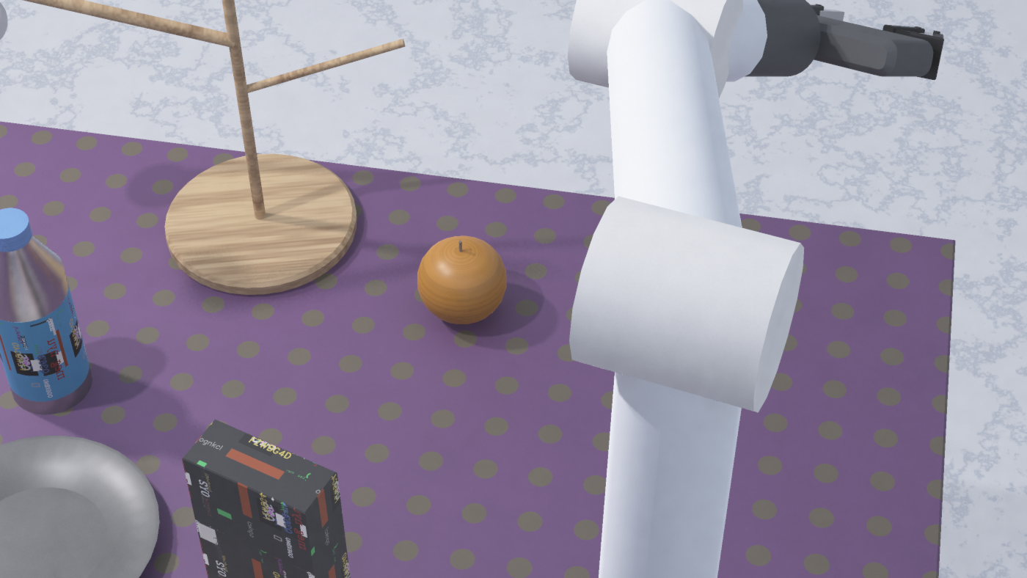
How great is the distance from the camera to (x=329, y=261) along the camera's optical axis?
1516 millimetres

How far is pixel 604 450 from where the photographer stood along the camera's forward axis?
1.397m

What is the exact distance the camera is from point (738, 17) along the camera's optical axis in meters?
1.167

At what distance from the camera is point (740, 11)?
1168 mm

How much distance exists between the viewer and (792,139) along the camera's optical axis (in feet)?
8.422

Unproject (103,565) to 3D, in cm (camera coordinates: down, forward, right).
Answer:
(18.9, 132.4, -28.2)

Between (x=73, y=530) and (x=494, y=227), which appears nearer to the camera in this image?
(x=73, y=530)

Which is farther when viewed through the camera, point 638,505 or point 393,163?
point 393,163

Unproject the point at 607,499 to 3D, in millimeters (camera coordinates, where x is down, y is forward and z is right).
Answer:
(104, 949, 46)

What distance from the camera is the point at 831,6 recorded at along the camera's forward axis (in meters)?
2.759

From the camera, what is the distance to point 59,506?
53.60 inches

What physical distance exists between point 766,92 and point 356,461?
1380 millimetres

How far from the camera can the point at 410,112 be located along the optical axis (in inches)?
102.88

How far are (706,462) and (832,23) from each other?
0.454 metres

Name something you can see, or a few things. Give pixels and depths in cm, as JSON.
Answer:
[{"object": "bottle", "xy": [38, 323], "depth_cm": 135.7}]

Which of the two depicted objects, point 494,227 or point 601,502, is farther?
point 494,227

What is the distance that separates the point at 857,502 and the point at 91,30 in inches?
66.84

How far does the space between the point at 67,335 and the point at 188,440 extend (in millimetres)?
116
